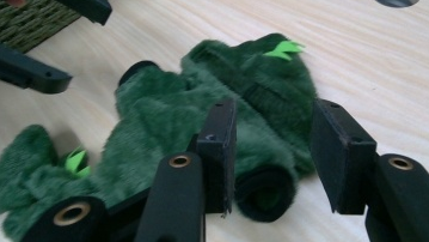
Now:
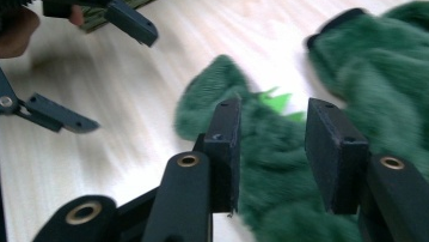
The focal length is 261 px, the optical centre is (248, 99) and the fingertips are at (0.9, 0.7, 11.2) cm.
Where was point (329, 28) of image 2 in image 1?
[121, 83]
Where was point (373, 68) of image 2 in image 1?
[137, 118]
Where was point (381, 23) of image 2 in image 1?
[161, 71]
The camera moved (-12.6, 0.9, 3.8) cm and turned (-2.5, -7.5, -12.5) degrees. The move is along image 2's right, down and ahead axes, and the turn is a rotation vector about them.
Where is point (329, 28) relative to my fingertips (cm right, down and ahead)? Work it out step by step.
In image 1: (121, 83)
Lens distortion: small
Corrected for the turn = (121, 83) rotated by (2.5, 7.5, 12.5) degrees = (167, 50)
Shift in x = 167 - 329 = -162 px
Pixels from centre = 167 - 248 = -81 px
Depth = (focal length * move right - pixels from centre * move ahead) / shift = (261 * (-12.6) - (-81) * 3.8) / (-162) = (-3288.6 - (-307.8)) / (-162) = -2980.8 / (-162) = 18.4 cm
Right of the camera = (x - centre x) * depth / focal length = (329 - 248) * 18.4 / 261 = 5.7 cm
Down from the camera = (y - centre y) * depth / focal length = (28 - 99) * 18.4 / 261 = -5.0 cm
From the fingertips = (right, down, depth) - fingertips = (5.7, -5.0, 18.4) - (0.9, 0.7, 11.2) = (4.8, -5.7, 7.2) cm
Is that point where the fingertips would close? no
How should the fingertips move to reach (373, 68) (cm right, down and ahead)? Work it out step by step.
In image 1: (137, 118)
Lens distortion: small
Corrected for the turn = (137, 118) rotated by (2.5, 7.5, 12.5) degrees = (175, 86)
Shift in x = 175 - 373 = -198 px
Pixels from centre = 175 - 248 = -73 px
Depth = (focal length * move right - pixels from centre * move ahead) / shift = (261 * (-12.6) - (-73) * 3.8) / (-198) = (-3288.6 - (-277.4)) / (-198) = -3011.2 / (-198) = 15.2 cm
Right of the camera = (x - centre x) * depth / focal length = (373 - 248) * 15.2 / 261 = 7.3 cm
Down from the camera = (y - centre y) * depth / focal length = (68 - 99) * 15.2 / 261 = -1.8 cm
From the fingertips = (right, down, depth) - fingertips = (7.3, -1.8, 15.2) - (0.9, 0.7, 11.2) = (6.4, -2.5, 4.0) cm
Is that point where the fingertips would close? no
